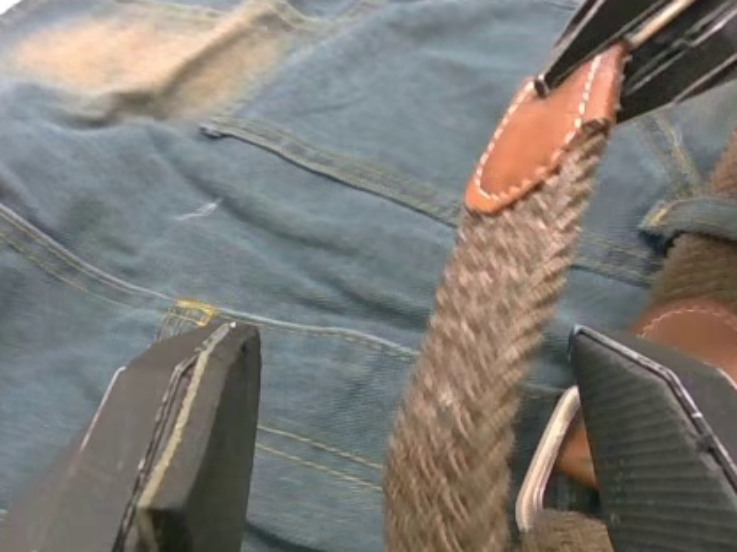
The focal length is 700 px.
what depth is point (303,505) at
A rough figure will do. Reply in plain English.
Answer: Around 18 cm.
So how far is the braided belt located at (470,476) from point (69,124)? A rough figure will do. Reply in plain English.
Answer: I get 28 cm.
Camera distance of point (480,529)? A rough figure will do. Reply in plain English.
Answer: Somewhere near 9 cm.
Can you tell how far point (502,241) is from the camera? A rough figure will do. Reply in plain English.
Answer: I'd estimate 12 cm.
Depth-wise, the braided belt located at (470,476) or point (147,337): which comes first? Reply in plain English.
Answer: That's the braided belt located at (470,476).
